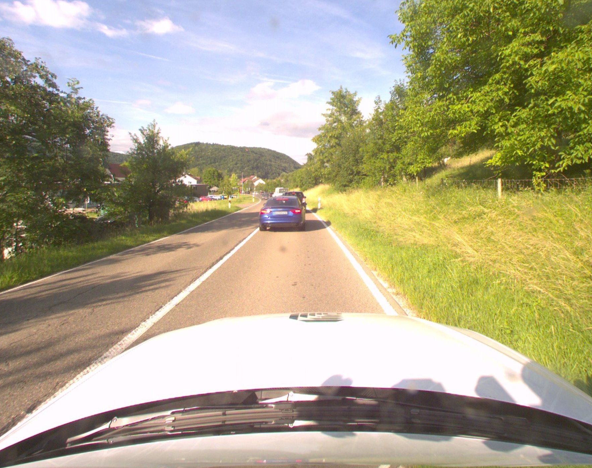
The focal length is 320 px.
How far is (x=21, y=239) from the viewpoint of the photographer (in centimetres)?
867

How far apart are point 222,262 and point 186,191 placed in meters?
12.1

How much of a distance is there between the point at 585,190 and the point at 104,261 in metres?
11.9

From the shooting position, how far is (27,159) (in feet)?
29.5

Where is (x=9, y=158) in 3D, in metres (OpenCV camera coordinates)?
(-7.70, -2.03, 8.91)

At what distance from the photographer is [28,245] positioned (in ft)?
29.1

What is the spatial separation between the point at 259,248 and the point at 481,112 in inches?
322

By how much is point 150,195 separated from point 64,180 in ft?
17.2

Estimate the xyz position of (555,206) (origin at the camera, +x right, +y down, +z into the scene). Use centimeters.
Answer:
(606, -63, 720)

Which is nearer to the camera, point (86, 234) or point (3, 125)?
point (3, 125)

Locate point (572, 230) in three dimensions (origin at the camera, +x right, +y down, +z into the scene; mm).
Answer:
(4723, -56, 5297)

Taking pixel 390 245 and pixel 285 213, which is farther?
pixel 285 213

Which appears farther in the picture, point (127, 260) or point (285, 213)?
point (285, 213)

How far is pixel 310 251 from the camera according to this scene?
835cm

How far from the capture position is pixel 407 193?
16742mm

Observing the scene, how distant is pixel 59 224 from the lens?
9585mm

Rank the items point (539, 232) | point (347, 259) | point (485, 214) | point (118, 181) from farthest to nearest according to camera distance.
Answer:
point (118, 181), point (485, 214), point (347, 259), point (539, 232)

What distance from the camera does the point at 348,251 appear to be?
8.37 m

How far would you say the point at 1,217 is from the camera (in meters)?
9.05

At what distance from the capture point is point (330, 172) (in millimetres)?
41362

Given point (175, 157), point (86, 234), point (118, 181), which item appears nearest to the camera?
point (86, 234)

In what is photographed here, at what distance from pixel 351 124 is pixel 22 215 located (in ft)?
119

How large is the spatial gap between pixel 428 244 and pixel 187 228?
10.6 meters
